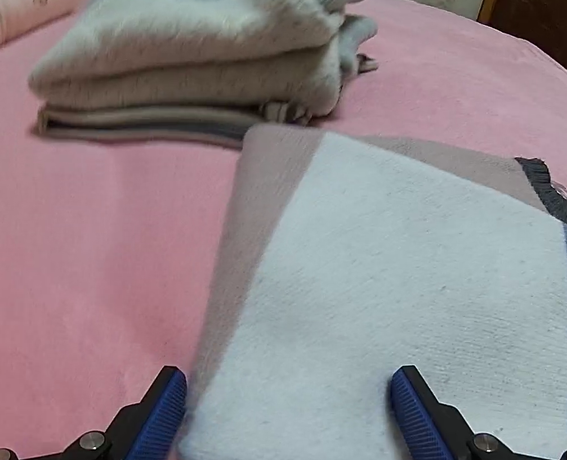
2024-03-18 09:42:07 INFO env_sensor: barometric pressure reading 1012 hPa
How far from the point at x=398, y=296 is the pink bed at x=4, y=268? Report lengths in cm. Tell me briefly. -> It comes to 18.0 centimeters.
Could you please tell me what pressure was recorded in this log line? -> 1012 hPa
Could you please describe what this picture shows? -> A pale garment with taupe and dark trim lies on a pink surface near a stack of folded fabric, with two gripper fingers at the bottom edge.
Estimate, in the real 3D scene, the distance from pixel x=324, y=217 to pixel x=52, y=304. Report lengths in cm. Tell me briefly. -> It's about 12.0 centimeters.
distance from camera to the point at x=398, y=296? Report lengths in cm. Tell me briefly. -> Around 11.8 centimeters.
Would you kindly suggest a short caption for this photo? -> Folding clothes with a gripper
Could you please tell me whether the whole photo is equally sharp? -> No, the image looks rather soft, and the folded stack at the back is blurrier than the fabric in front.
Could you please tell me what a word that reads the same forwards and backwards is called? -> A palindrome
